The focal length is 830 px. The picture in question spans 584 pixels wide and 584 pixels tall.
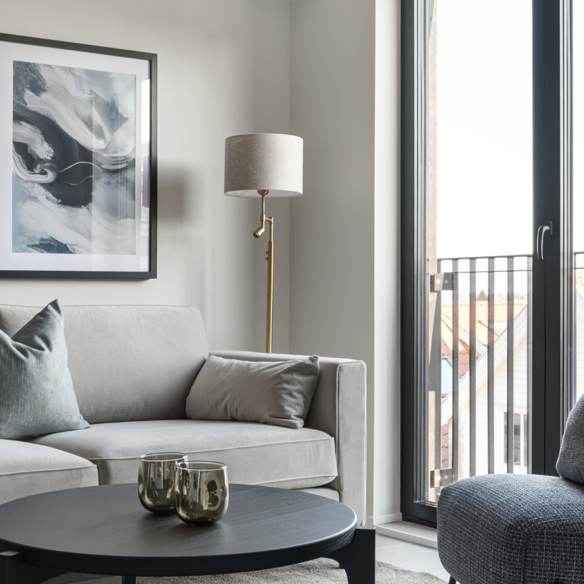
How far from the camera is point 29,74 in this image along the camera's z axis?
11.3ft

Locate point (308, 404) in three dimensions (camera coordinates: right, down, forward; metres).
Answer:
(0.06, 0.41, 3.03)

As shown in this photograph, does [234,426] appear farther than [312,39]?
No

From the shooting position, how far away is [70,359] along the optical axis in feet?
10.2

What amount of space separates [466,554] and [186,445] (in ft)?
3.35

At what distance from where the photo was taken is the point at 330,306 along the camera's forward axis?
386cm

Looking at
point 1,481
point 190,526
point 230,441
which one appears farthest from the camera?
point 230,441

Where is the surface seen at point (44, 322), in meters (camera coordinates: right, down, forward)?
(-0.86, 0.11, 2.89)

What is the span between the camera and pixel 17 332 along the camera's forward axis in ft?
9.69

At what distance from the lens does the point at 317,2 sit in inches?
156

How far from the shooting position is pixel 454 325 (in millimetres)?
3515

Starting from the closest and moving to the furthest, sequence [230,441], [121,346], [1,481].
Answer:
1. [1,481]
2. [230,441]
3. [121,346]

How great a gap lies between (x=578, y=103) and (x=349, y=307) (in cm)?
132

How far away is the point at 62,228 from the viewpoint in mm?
3512

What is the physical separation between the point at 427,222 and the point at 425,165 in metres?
0.25

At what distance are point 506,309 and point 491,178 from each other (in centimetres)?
54

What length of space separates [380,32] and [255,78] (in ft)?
2.30

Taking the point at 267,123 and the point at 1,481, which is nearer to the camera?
the point at 1,481

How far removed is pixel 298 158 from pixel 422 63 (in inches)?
28.0

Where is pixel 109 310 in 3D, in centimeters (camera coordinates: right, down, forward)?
(-73, 8, 332)

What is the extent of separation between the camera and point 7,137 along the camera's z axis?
339cm

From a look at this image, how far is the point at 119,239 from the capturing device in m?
3.65

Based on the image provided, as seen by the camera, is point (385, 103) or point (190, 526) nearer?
point (190, 526)
